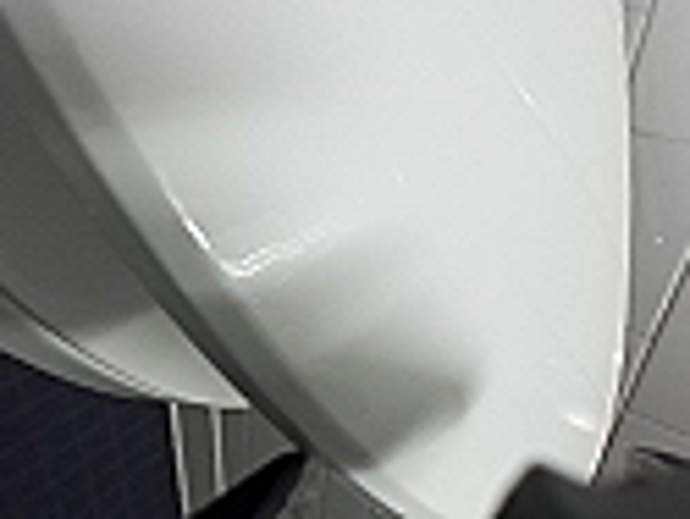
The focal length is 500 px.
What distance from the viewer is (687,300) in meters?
0.380

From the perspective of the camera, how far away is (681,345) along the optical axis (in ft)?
1.284

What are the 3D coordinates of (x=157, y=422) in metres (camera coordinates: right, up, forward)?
(-0.336, -0.293, 0.898)

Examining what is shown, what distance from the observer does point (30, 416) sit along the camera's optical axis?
0.692 meters

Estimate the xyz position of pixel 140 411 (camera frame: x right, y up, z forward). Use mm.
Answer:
(-347, -259, 854)

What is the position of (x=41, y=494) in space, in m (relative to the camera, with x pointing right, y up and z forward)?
(-0.448, -0.347, 0.741)

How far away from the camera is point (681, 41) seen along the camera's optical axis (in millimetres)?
329

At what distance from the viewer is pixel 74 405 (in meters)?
0.745

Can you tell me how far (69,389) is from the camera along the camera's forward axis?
727mm

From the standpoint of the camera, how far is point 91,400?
763 mm

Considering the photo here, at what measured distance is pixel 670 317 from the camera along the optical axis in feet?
1.293

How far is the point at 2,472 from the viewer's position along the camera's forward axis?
681 mm
